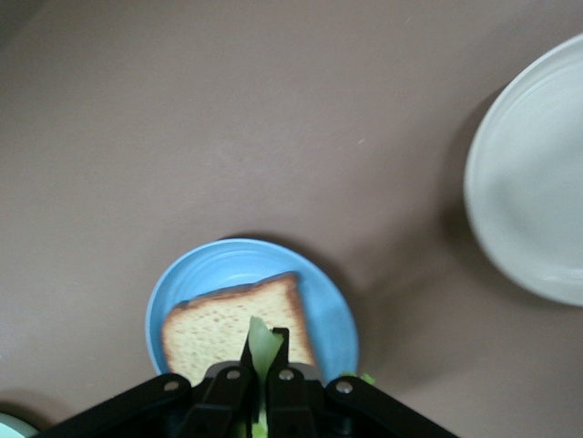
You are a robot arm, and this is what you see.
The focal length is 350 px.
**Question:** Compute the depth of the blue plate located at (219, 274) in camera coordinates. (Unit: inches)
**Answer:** The blue plate located at (219, 274) sits about 12.9 inches away.

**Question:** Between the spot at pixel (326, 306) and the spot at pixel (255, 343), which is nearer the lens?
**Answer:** The spot at pixel (255, 343), it seems.

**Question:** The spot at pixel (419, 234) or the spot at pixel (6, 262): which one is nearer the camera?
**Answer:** The spot at pixel (419, 234) is closer to the camera.

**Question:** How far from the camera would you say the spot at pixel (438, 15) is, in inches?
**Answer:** Roughly 10.6 inches from the viewpoint.

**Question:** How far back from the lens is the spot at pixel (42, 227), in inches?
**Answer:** That's 14.4 inches.

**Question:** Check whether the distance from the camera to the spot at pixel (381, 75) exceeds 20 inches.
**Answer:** no

